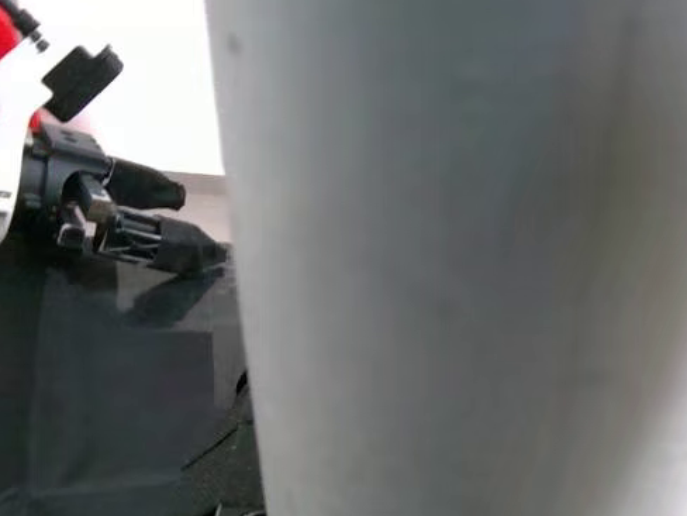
depth of the surface at (551, 236):
0.044 metres.
farther-by the surface at (168, 264) vs the surface at (280, 10):
0.251 metres.
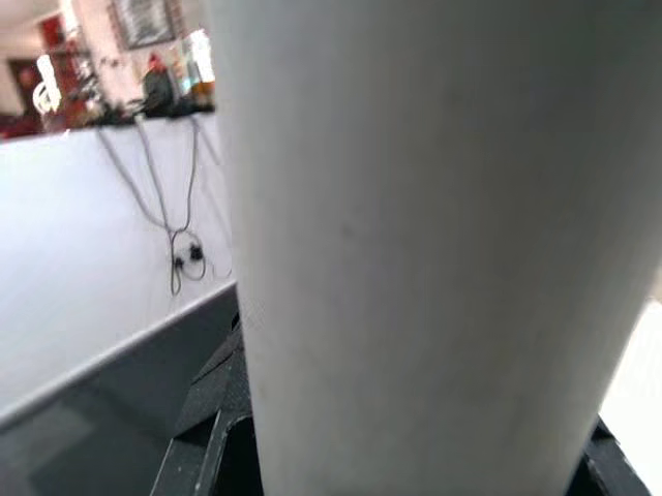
depth of the surface at (625, 141):
0.043 metres.
farther-by the surface at (202, 392) vs the surface at (432, 211):
0.029 metres.
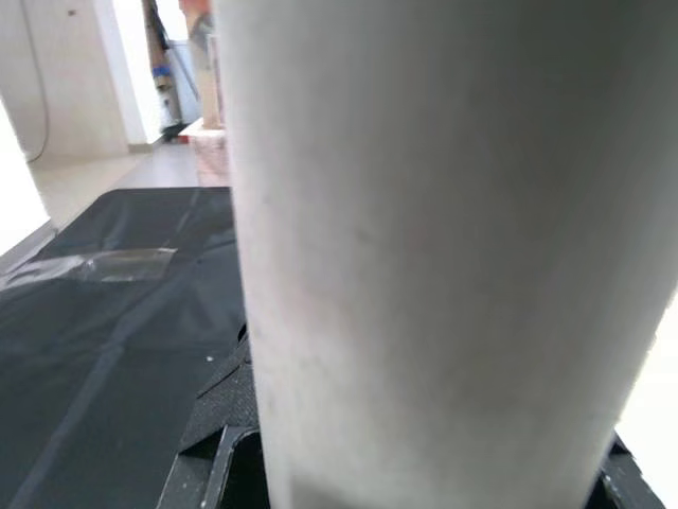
depth of the surface at (647, 262):
0.046 metres.
